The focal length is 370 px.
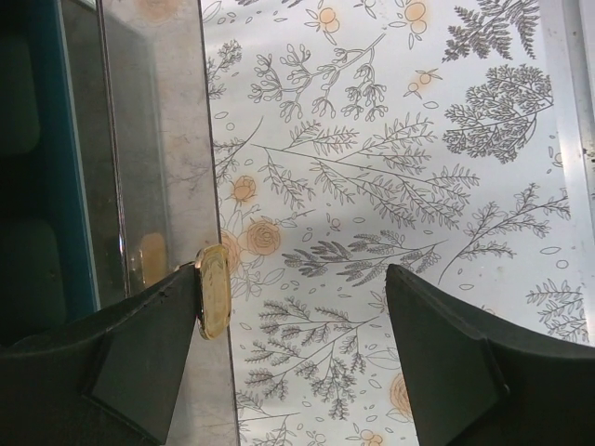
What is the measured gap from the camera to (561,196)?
0.226 metres

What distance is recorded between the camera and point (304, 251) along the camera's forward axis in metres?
0.270

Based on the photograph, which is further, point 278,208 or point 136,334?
point 278,208

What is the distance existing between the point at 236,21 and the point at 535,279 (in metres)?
0.272

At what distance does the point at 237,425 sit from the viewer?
299 millimetres

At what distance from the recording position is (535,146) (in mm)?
227

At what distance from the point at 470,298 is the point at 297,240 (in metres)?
0.126

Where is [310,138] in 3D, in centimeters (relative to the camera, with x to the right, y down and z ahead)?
(0.9, -6.3, 26.0)

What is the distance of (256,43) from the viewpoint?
0.262 m

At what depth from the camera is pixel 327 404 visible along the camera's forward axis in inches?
10.96

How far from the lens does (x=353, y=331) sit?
0.267 meters

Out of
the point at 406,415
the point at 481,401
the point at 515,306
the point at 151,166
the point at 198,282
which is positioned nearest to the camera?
the point at 481,401

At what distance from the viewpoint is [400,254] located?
253mm

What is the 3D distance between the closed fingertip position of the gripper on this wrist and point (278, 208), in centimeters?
12.7

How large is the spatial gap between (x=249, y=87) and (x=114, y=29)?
0.124 meters

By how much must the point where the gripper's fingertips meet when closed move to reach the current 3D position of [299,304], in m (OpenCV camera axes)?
(0.003, 0.039, 0.126)

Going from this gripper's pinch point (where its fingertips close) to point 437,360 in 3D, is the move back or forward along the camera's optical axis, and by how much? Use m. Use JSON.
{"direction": "back", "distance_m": 0.053}

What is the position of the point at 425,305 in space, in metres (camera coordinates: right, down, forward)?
(0.037, 0.022, 0.104)

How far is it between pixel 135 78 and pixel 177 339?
24.4 cm

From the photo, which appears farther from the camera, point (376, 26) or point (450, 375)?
point (376, 26)

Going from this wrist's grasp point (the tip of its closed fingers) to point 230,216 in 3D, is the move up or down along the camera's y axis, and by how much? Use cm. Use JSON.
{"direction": "up", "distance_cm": 2.8}

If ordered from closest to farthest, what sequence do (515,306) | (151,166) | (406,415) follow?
(515,306) < (406,415) < (151,166)

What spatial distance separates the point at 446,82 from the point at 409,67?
26mm

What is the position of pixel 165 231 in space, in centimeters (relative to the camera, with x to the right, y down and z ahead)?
(-10.8, 0.4, 29.6)

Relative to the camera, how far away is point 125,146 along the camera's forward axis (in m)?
0.292

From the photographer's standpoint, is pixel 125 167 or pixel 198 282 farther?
pixel 125 167
